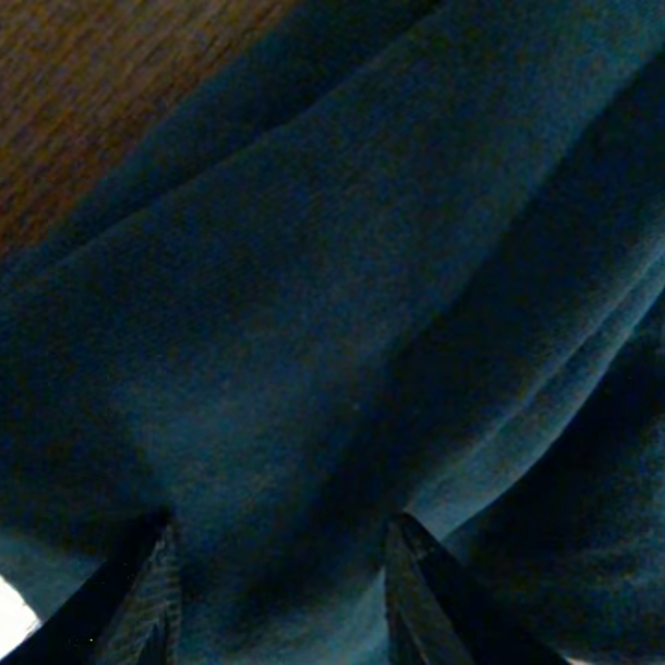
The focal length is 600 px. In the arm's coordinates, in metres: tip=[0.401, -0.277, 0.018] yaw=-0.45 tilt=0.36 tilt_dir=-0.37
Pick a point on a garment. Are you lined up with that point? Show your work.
Garment: at (455, 287)
Going straight down, the gripper lands at: (258, 498)
Gap right in the image ≈ 0.039 m
Gap up in the image ≈ 0.033 m
Image right, in the arm's axes = (cos(yaw), sin(yaw)) = (cos(-0.45), sin(-0.45)) = (0.900, -0.435)
Image up, in the arm's axes = (-sin(yaw), cos(yaw)) = (0.435, 0.900)
Move = gap right × image right + gap up × image up = 0.039 × (0.900, -0.435) + 0.033 × (0.435, 0.900) = (0.049, 0.013) m
Target = tip + move = (0.401, -0.277) + (0.049, 0.013) = (0.450, -0.264) m
Length of the move = √(0.049² + 0.013²) = 0.051 m
Lined up (within 0.02 m)? 0.051 ≥ 0.02, so no
